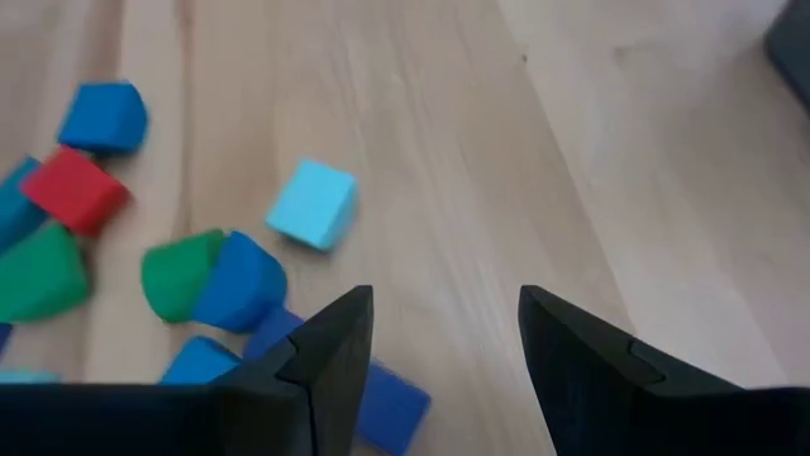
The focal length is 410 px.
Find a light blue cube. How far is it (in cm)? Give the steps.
Position in the image: (311, 202)
Opposite edges: (298, 241), (334, 168)
Size in the image = √((334 − 298)² + (241 − 168)²) = 81 px
Physical size ≈ 3.8 cm
Depth = focal length × physical size / size in the image = 410 × 3.8 / 81 = 19.2 cm
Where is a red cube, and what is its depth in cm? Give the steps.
Position in the image: (74, 188)
Opposite edges: (53, 218), (98, 165)
Size in the image = √((98 − 53)² + (218 − 165)²) = 70 px
Physical size ≈ 3.2 cm
Depth = focal length × physical size / size in the image = 410 × 3.2 / 70 = 18.7 cm
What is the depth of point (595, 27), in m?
0.230
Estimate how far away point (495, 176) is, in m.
0.201
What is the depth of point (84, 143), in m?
0.206
